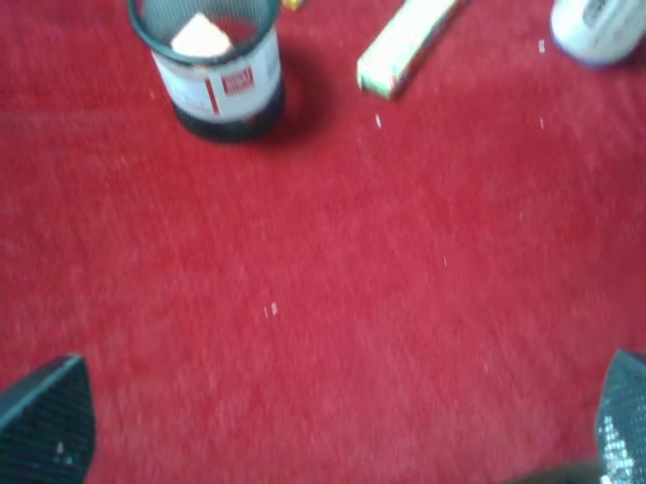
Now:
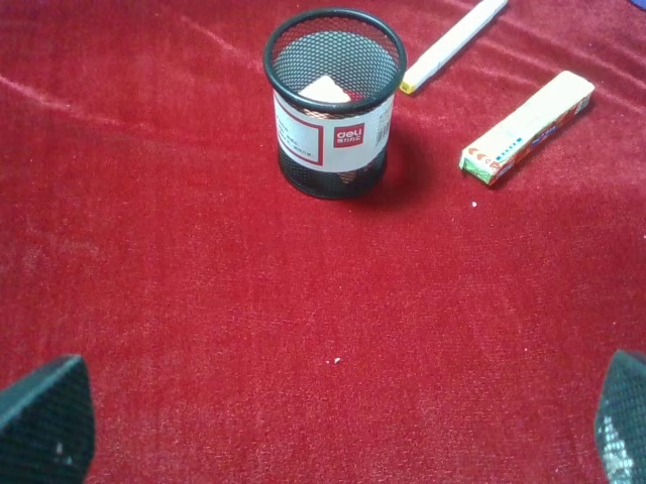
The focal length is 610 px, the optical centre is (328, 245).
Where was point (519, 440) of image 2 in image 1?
[448, 344]
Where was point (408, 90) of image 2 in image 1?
[292, 6]
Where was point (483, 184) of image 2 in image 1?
[383, 96]
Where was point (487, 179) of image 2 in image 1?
[386, 92]
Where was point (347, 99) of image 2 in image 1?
[226, 44]
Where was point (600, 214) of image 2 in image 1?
[499, 108]
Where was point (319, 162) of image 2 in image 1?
[215, 113]
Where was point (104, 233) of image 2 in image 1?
[13, 226]
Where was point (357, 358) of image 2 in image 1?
[293, 302]
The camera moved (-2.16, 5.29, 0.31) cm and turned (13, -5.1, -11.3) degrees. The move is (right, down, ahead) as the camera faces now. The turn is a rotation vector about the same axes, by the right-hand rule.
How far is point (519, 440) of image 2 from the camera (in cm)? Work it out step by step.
In image 1: (448, 344)
Lens distortion: small
Corrected for the turn = (448, 344) rotated by (-13, 5.1, 11.3) degrees = (478, 527)
Shift in y = 527 - 440 = 87 px
Pixels from centre = 527 - 245 = 282 px
Depth = (focal length × move down - pixels from centre × move ahead) / shift = (610 × 5.29 - 282 × 0.31) / 87 = (3226.9 - 87.42) / 87 = 3139.48 / 87 = 36.1 cm
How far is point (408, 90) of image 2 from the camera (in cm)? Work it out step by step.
In image 1: (292, 6)
Lens distortion: small
Corrected for the turn = (292, 6) rotated by (-13, 5.1, 11.3) degrees = (378, 157)
Shift in y = 157 - 90 = 67 px
Pixels from centre = 157 - 245 = -88 px
Depth = (focal length × move down - pixels from centre × move ahead) / shift = (610 × 5.29 - (-88) × 0.31) / 67 = (3226.9 - (-27.28)) / 67 = 3254.18 / 67 = 48.6 cm
